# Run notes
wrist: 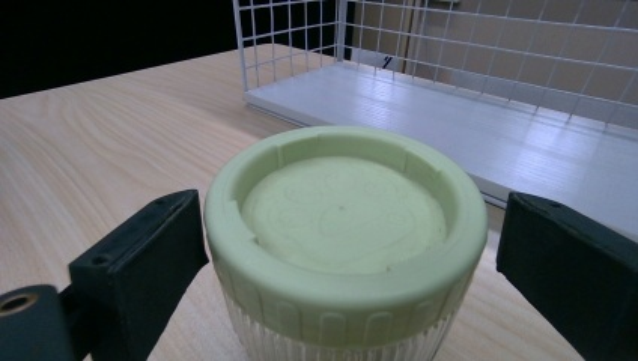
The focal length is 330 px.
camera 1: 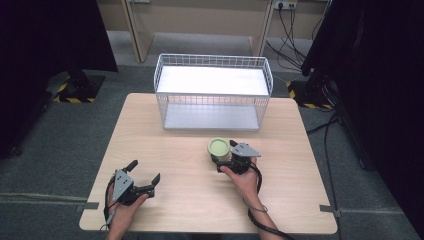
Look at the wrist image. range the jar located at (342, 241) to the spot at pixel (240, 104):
11.3 inches
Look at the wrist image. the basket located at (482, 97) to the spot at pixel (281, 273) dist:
12.7 inches
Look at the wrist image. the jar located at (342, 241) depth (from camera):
3.1 inches
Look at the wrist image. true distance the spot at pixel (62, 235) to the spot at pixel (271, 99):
7.9 inches
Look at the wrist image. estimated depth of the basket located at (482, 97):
12.6 inches
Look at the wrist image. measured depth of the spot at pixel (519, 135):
10.3 inches
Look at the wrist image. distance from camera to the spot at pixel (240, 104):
13.3 inches
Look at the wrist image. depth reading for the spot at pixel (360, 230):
3.3 inches
